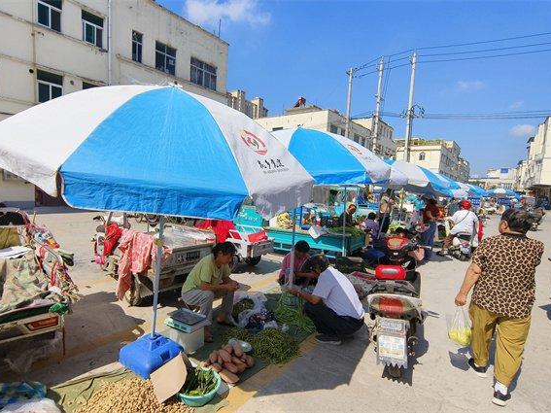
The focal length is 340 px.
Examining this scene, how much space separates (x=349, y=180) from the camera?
5520 mm

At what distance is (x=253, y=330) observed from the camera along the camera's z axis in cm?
477

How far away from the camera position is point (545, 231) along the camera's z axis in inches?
809

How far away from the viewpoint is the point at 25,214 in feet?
17.9

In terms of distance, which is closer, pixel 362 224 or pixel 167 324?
pixel 167 324

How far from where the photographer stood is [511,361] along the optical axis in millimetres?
3513

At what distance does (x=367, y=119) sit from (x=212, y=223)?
43348 mm

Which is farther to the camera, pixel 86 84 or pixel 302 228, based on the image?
pixel 86 84

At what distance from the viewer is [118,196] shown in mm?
2347

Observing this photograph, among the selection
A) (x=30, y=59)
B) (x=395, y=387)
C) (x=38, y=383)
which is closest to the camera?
(x=38, y=383)

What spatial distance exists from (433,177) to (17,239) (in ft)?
38.3

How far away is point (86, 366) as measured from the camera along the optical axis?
12.1 ft

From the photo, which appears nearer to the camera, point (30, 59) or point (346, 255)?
point (346, 255)

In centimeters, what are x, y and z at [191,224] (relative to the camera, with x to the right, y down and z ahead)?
(-209, 46, 835)

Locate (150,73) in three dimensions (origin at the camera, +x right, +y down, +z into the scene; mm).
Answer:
(-7398, -7853, 19718)

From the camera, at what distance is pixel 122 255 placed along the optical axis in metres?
5.54

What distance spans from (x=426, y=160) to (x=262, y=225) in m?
59.8

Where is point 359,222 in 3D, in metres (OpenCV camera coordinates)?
(2.97, 0.55, 11.97)

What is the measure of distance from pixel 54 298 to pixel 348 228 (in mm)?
7227

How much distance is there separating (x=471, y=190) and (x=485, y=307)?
20407 millimetres

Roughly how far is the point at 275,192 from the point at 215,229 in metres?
4.96

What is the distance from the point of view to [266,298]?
19.6 feet

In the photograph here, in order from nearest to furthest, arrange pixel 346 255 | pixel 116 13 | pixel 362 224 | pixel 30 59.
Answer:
pixel 346 255
pixel 362 224
pixel 30 59
pixel 116 13
